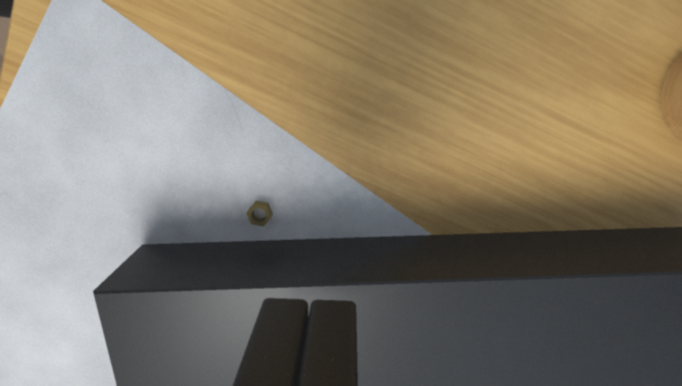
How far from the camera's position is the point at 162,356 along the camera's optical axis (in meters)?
0.152

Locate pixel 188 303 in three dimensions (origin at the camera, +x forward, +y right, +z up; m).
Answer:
(0.145, -0.056, -0.040)

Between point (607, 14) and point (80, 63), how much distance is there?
208 mm

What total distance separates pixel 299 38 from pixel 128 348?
13.6 cm

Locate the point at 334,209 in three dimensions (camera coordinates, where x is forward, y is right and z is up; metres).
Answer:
(0.178, -0.003, -0.007)

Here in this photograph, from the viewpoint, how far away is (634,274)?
0.476 feet

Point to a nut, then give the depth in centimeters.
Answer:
[256, 219], 17.6 centimeters

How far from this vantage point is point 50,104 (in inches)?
6.38

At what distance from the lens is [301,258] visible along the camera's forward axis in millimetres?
163

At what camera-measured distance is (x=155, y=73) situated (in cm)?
15.9

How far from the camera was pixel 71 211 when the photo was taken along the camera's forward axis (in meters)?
0.176

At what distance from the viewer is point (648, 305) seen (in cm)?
14.9

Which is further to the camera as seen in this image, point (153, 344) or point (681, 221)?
point (681, 221)

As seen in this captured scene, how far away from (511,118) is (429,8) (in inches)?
2.23

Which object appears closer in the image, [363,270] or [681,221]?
[363,270]

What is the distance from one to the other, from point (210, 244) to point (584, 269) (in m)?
0.153

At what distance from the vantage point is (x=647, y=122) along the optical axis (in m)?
0.169
